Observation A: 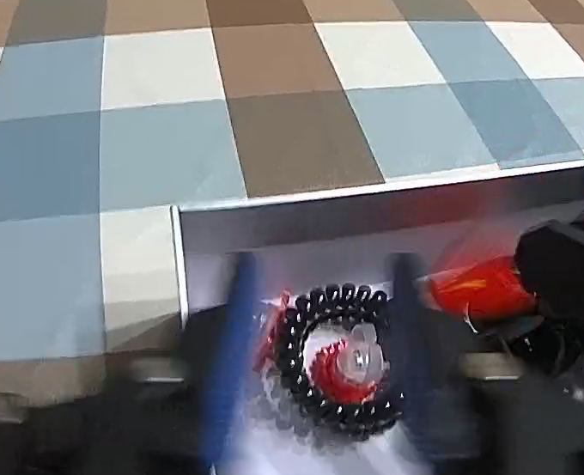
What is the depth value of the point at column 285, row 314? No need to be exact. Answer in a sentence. The estimated depth of the point at column 285, row 314 from the camera is 18 centimeters.
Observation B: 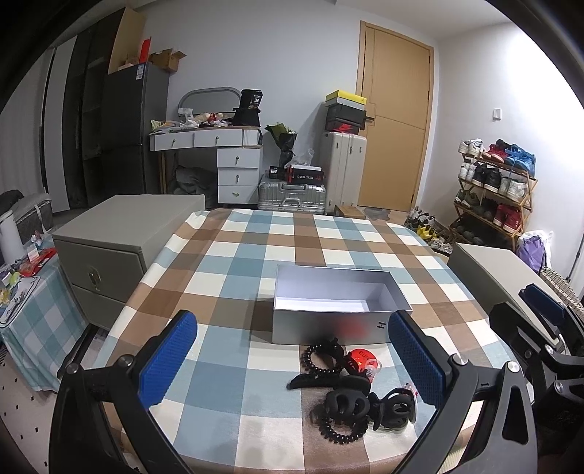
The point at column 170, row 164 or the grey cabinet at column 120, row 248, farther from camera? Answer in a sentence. Between the point at column 170, row 164 and the grey cabinet at column 120, row 248, the more distant from the lens is the point at column 170, row 164.
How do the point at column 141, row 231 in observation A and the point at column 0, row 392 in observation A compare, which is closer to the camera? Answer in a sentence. Between the point at column 141, row 231 in observation A and the point at column 0, row 392 in observation A, the one closer to the camera is the point at column 0, row 392 in observation A.
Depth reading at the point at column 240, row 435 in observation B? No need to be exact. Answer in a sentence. In camera coordinates, the point at column 240, row 435 in observation B has a depth of 16 centimeters.
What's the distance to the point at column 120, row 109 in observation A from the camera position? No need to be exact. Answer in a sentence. The point at column 120, row 109 in observation A is at a depth of 25 centimeters.
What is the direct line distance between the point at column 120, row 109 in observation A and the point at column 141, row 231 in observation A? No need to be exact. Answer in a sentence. Measured point to point, the point at column 120, row 109 in observation A and the point at column 141, row 231 in observation A are 7 centimeters apart.
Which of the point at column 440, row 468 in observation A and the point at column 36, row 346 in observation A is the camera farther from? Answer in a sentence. From the camera's viewpoint, the farther of the point at column 440, row 468 in observation A and the point at column 36, row 346 in observation A is the point at column 36, row 346 in observation A.
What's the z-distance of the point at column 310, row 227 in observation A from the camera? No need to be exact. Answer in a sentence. From where the picture was taken, the point at column 310, row 227 in observation A is about 16 centimeters away.
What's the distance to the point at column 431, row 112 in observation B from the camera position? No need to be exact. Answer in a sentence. The point at column 431, row 112 in observation B lies at roughly 179 centimeters from the camera.
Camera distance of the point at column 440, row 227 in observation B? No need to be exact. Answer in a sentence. From where the picture was taken, the point at column 440, row 227 in observation B is about 185 centimeters away.
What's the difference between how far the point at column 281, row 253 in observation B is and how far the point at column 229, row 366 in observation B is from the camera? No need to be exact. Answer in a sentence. Measured from the camera, the point at column 281, row 253 in observation B sits behind the point at column 229, row 366 in observation B by 25 centimeters.
